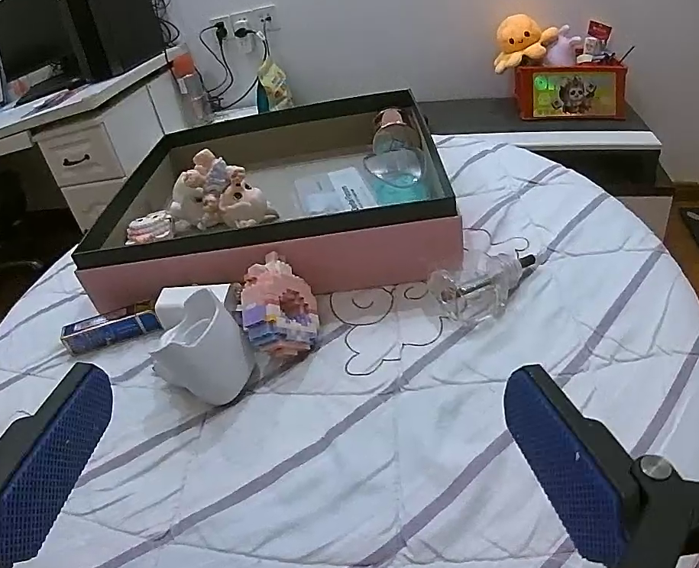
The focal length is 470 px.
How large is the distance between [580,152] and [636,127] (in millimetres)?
226

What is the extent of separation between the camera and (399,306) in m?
0.30

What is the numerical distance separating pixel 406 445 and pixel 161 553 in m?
0.13

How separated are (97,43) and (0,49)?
2.376 feet

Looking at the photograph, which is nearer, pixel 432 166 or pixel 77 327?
pixel 77 327

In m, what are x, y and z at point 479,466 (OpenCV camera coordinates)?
(0.061, 0.086, 0.203)

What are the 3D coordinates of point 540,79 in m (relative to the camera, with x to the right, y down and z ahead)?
(0.534, -0.540, 1.122)

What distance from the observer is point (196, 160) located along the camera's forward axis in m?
0.37

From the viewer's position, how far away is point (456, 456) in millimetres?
210

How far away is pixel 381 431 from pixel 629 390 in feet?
0.44

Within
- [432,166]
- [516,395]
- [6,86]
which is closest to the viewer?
[516,395]

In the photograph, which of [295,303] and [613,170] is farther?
[613,170]

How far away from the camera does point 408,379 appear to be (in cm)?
25.3

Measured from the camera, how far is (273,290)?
26.5cm

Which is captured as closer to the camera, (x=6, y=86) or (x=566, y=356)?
(x=566, y=356)

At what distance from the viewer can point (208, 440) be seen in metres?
0.24

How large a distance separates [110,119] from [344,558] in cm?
128.8

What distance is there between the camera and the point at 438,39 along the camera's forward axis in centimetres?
129.4

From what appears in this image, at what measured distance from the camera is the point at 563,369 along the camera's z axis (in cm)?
23.3

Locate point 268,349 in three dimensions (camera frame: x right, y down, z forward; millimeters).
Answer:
(-46, 38, 266)

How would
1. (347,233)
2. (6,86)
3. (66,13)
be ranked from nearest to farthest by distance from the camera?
(347,233)
(66,13)
(6,86)

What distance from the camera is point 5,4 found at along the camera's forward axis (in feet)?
4.01

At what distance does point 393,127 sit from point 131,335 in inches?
11.22
